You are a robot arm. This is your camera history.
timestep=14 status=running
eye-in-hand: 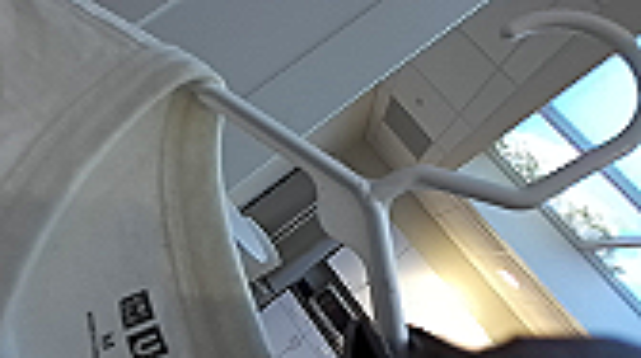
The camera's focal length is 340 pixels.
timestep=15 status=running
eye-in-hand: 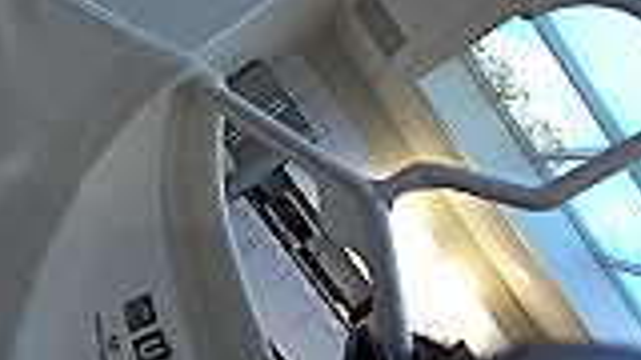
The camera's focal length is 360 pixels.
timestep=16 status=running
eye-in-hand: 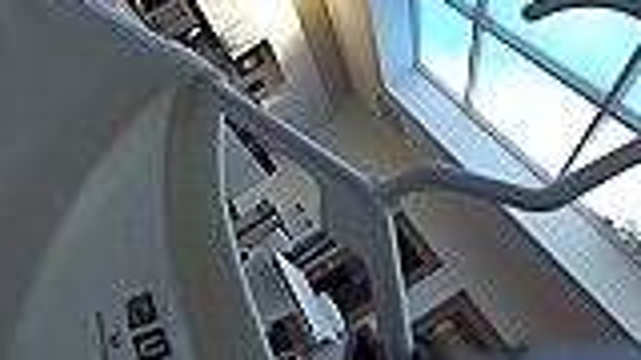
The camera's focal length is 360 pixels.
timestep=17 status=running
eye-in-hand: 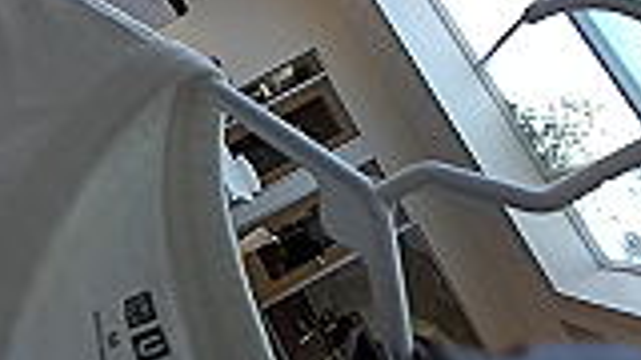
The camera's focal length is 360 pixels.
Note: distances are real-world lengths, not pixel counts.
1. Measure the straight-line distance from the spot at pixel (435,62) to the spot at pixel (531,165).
127 cm
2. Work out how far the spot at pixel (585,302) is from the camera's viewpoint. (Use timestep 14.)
325 cm
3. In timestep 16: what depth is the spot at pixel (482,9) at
316 cm
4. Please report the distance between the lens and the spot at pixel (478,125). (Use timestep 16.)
383 cm
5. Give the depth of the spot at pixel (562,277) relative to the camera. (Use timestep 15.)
359 cm
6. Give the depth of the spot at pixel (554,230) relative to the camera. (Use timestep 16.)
309 cm
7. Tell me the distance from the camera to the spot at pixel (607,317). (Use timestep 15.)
359 cm
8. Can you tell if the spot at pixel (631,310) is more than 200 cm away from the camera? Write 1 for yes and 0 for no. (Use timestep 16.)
1
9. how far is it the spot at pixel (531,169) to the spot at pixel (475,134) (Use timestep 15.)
69 cm
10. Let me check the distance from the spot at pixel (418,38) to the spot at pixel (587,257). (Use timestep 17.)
243 cm
